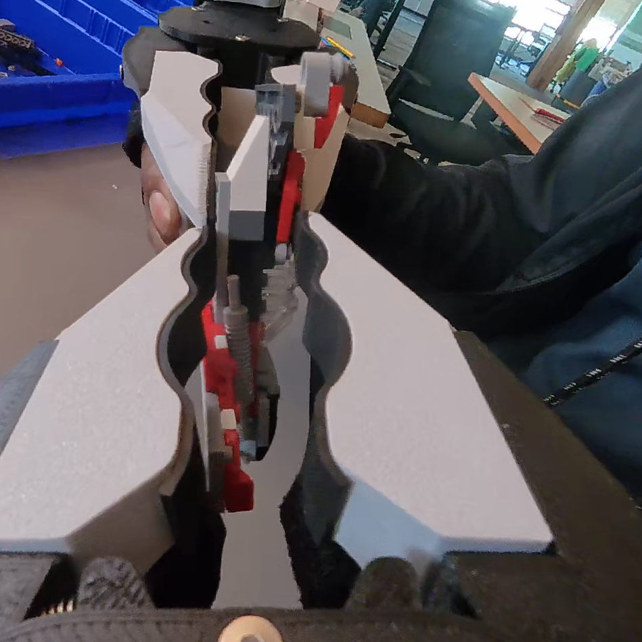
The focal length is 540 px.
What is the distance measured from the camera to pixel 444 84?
270.2 centimetres

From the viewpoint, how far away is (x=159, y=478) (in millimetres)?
70

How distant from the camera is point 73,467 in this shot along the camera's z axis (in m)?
0.070

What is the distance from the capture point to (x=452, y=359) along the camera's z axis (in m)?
0.094

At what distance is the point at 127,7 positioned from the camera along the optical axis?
1.722 feet

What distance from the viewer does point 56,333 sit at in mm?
315

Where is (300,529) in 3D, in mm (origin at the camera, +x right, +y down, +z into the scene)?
(-14, 103, 282)

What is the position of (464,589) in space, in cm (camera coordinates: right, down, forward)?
(1.4, 2.9, 6.4)

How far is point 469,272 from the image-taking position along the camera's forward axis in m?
0.380

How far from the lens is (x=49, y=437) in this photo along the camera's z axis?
0.073 m

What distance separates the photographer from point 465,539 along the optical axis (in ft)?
0.225
